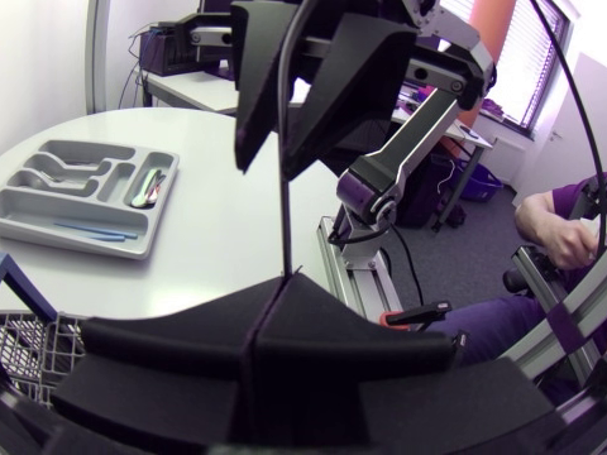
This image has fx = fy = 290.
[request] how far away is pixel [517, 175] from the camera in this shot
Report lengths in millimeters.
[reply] 2838
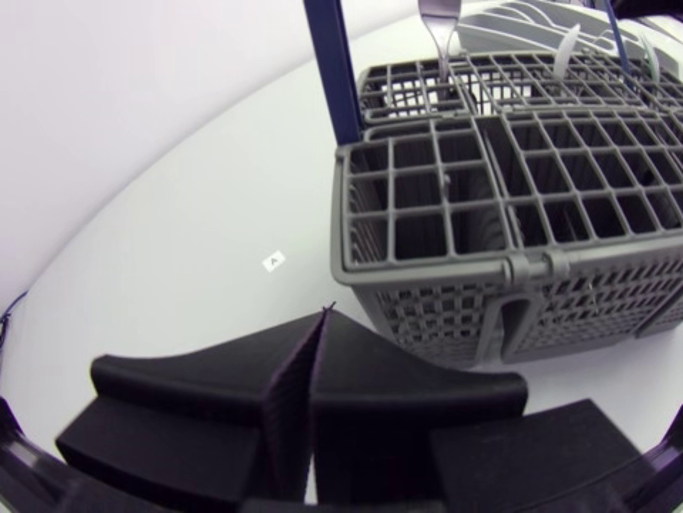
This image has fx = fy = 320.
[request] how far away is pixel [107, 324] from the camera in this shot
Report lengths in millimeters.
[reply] 286
